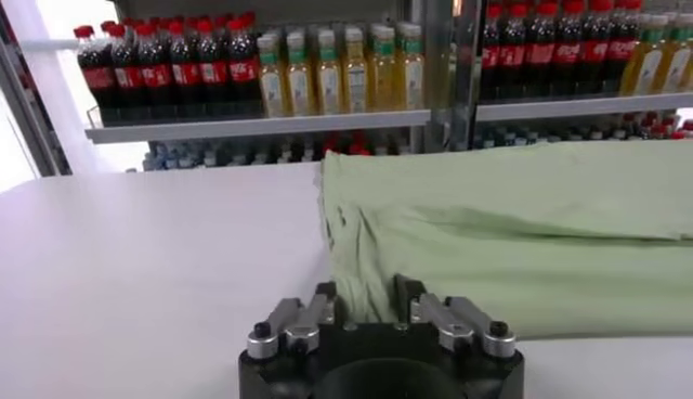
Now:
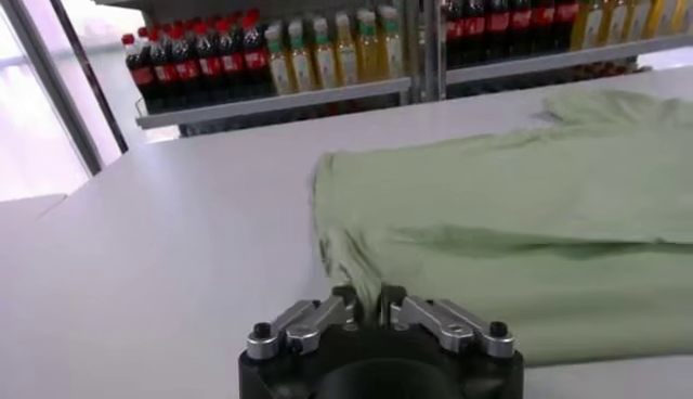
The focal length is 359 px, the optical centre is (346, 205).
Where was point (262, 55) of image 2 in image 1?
[251, 67]
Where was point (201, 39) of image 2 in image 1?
[178, 41]
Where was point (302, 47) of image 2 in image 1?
[302, 61]
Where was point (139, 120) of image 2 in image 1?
[89, 133]
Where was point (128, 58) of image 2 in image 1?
[81, 54]
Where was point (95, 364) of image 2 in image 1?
out of view
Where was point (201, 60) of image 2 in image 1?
[175, 65]
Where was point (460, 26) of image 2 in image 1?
[495, 55]
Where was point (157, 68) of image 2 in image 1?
[118, 71]
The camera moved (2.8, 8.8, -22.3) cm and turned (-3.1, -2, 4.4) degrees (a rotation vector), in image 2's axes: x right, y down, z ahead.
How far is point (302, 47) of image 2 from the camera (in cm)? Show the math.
Match in image 1: (302, 61)
Lens distortion: small
With the camera's turn undone = (302, 61) rotated by (3.1, 2, -4.4) degrees = (302, 42)
Disparity in y = 42 - 47 = -5 px, too small to triangulate
Estimated depth ≈ 109.5 cm
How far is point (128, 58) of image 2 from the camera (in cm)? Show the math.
Match in image 1: (81, 54)
Lens distortion: small
With the camera's turn undone = (81, 54) rotated by (3.1, 2, -4.4) degrees = (83, 55)
Disparity in x = 83 - 128 = -45 px
Pixels from centre = 83 - 346 = -263 px
Depth = (focal length × move right - pixels from centre × move ahead) / disparity = (359 × 2.8 - (-263) × (-22.3)) / (-45) = (1005.2 - 5864.9) / (-45) = -4859.7 / (-45) = 108.0 cm
